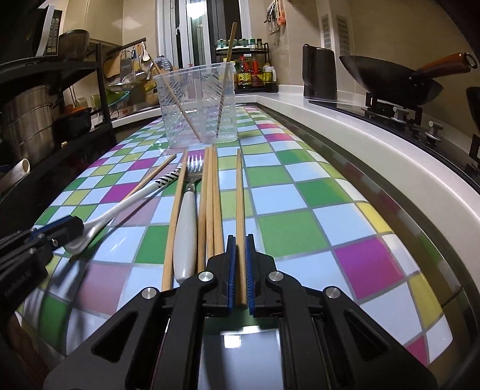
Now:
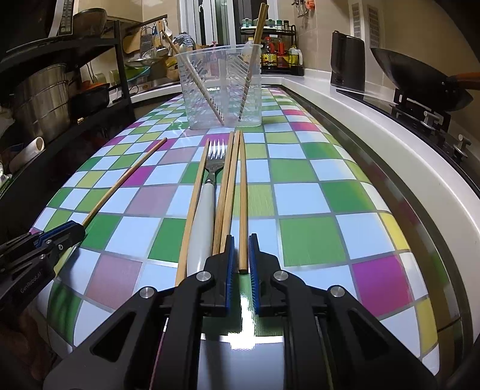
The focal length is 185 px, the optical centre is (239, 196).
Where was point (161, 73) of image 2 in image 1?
[140, 97]
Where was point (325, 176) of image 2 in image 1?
[300, 177]
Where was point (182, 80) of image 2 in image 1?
[162, 100]
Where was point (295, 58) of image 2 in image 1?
[269, 75]
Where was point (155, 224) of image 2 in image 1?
[140, 232]
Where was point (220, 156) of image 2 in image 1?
[198, 169]
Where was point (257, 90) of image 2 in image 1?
[232, 109]
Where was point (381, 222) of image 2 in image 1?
[359, 211]
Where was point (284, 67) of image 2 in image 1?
[259, 85]
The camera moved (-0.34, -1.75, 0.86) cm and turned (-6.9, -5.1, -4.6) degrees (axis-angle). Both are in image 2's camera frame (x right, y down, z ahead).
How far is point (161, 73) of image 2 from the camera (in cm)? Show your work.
Match in image 1: (140, 97)
Lens distortion: too large to triangulate
Depth ≈ 113.3 cm
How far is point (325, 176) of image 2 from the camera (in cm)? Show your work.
Match in image 1: (300, 177)
Lens distortion: too large to triangulate
Depth ≈ 19.0 cm
